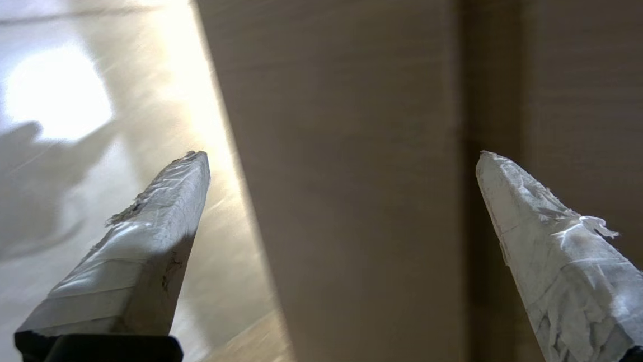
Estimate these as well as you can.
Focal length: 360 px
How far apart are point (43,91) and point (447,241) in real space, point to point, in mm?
Looks like 488 mm.
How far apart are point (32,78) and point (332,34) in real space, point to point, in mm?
Looks like 405 mm.
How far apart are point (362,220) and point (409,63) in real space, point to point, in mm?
Looks like 112 mm.
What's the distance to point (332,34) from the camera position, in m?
Estimated at 0.221 m.
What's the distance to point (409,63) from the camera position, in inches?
Point (409,63) sits about 7.5 in away.
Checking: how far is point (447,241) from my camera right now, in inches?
Depth: 8.4 in.
